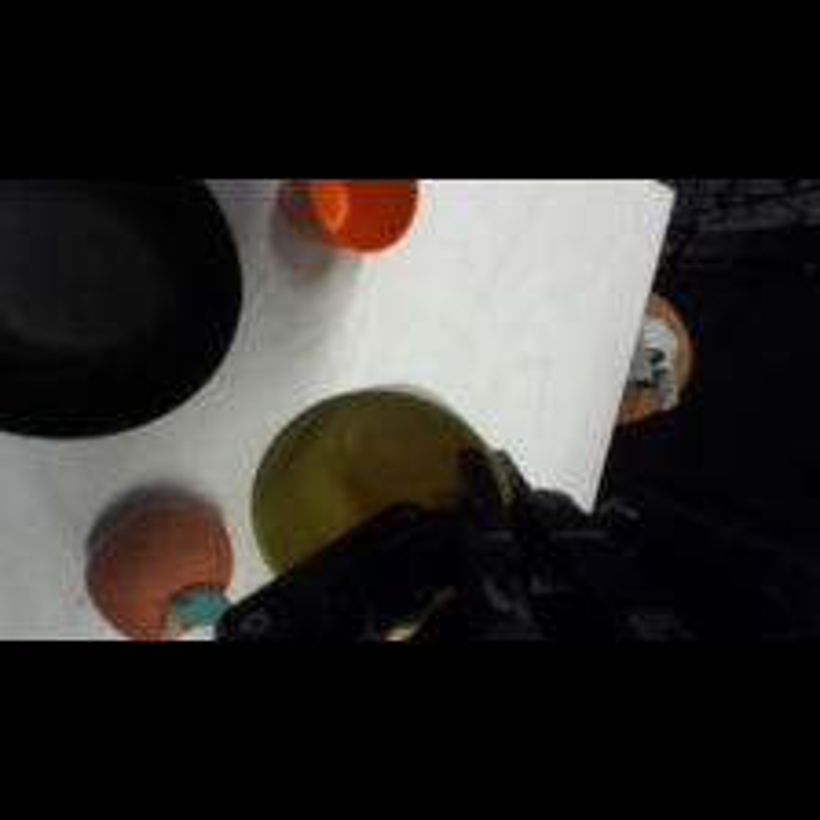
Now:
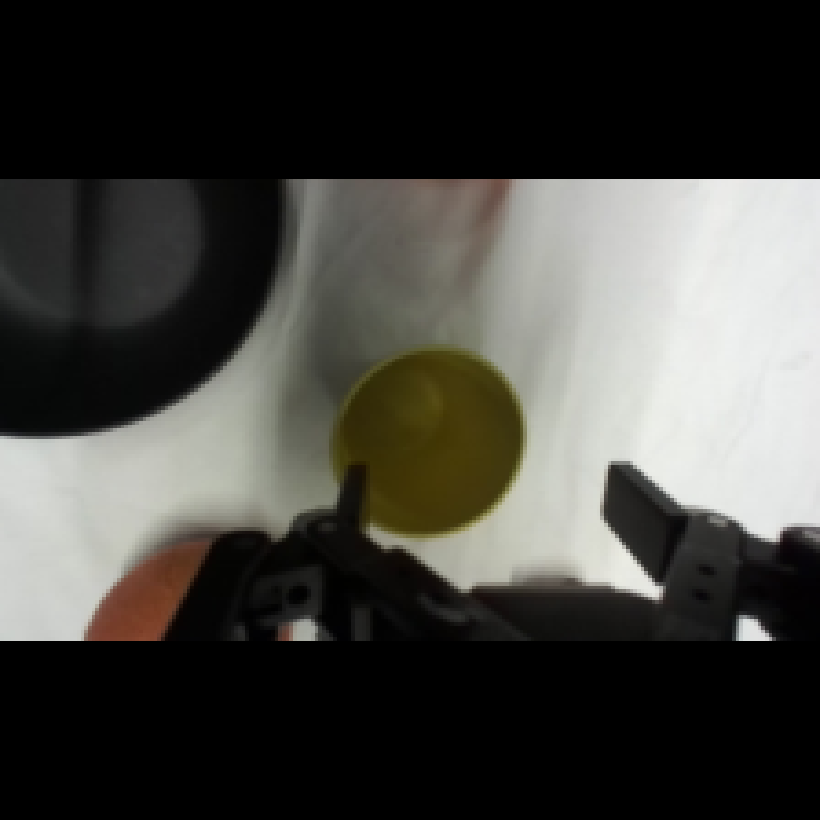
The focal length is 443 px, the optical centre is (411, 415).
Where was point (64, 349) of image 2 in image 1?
[46, 368]
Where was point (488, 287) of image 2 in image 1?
[352, 319]
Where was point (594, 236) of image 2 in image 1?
[415, 287]
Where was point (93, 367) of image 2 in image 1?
[76, 382]
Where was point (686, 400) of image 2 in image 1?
[469, 387]
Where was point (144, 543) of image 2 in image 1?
[108, 508]
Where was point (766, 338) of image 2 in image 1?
[511, 348]
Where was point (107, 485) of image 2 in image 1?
[77, 467]
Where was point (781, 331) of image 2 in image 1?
[518, 344]
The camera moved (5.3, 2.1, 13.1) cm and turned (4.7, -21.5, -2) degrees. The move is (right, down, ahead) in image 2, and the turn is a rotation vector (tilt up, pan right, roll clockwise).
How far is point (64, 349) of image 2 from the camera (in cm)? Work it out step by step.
In image 1: (46, 368)
Lens distortion: small
With the camera's turn undone = (46, 368) rotated by (-4.7, 21.5, 2) degrees = (269, 403)
Shift in x = 269 - 64 = 205 px
Pixels from centre = 269 - 411 = -142 px
Depth = (focal length * move right - pixels from centre * move ahead) / shift = (443 * 5.3 - (-142) * 13.1) / 205 = (2347.9 - (-1860.2)) / 205 = 4208.1 / 205 = 20.5 cm
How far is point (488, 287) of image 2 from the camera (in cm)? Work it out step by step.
In image 1: (352, 319)
Lens distortion: small
With the camera's turn undone = (352, 319) rotated by (-4.7, 21.5, 2) degrees = (523, 356)
Shift in y = 356 - 287 = 69 px
Pixels from centre = 356 - 415 = -59 px
Depth = (focal length * move down - pixels from centre * move ahead) / shift = (443 * 2.1 - (-59) * 13.1) / 69 = (930.3 - (-772.9)) / 69 = 1703.2 / 69 = 24.7 cm
